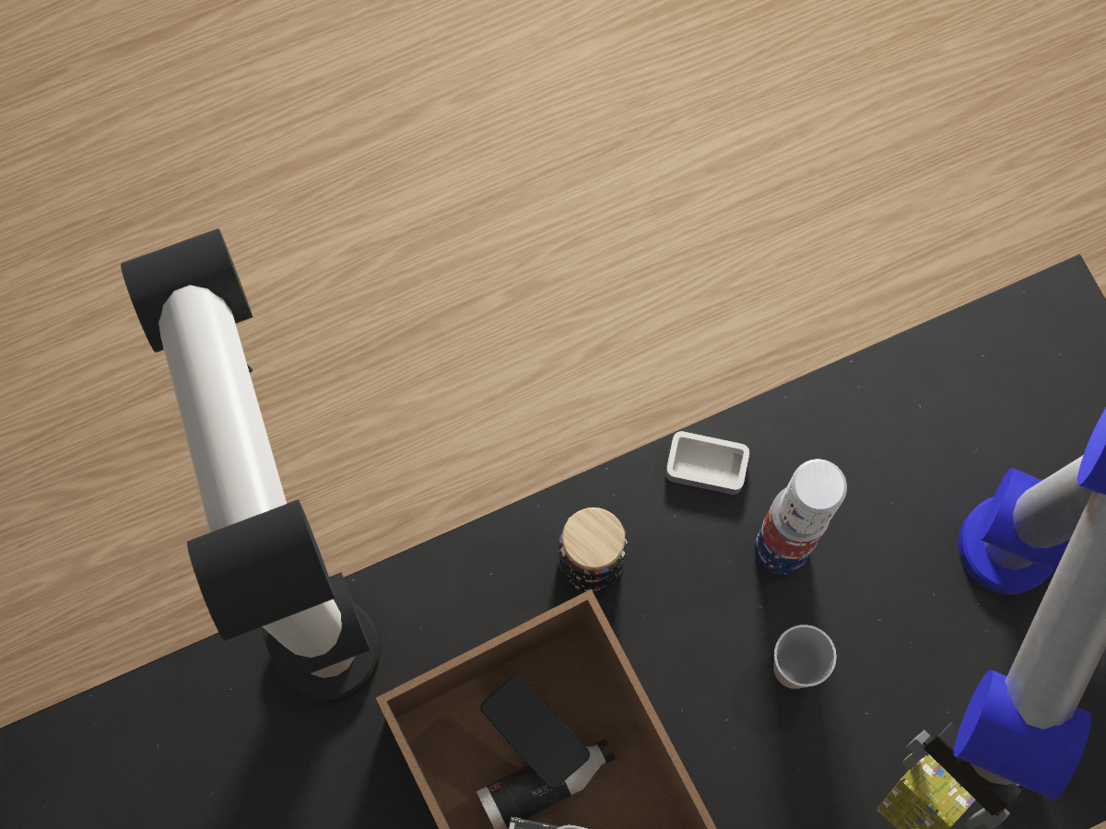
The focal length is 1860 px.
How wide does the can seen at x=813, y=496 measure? 6 cm.
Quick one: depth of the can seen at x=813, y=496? 220 cm.
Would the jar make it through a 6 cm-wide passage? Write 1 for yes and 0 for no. 0
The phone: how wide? 7 cm.
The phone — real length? 14 cm.
